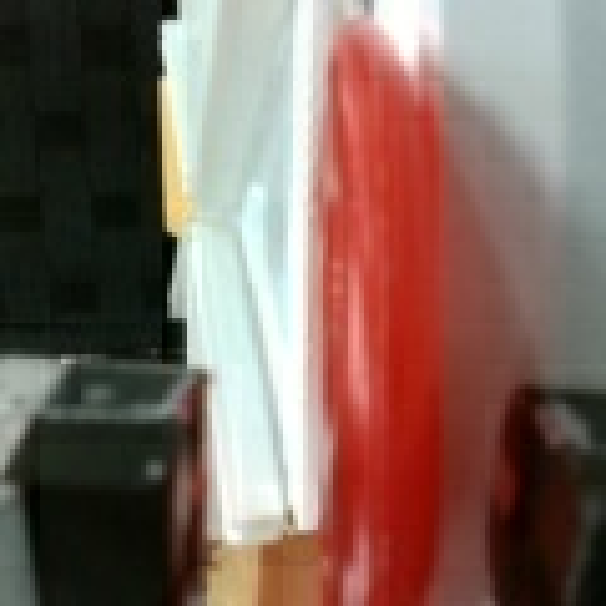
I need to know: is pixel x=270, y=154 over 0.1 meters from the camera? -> yep
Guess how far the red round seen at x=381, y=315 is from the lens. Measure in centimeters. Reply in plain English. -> Looking through the camera, the red round seen at x=381, y=315 is about 4.7 centimeters away.
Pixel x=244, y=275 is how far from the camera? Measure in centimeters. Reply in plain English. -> In this image, the depth of pixel x=244, y=275 is roughly 16.7 centimeters.
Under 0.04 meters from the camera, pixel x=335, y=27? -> nope
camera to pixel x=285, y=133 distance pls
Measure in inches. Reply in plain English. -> Seen from the camera, pixel x=285, y=133 lies at a depth of 5.6 inches.
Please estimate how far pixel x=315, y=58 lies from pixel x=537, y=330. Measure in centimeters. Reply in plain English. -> From pixel x=315, y=58 to pixel x=537, y=330 it is 5.9 centimeters.
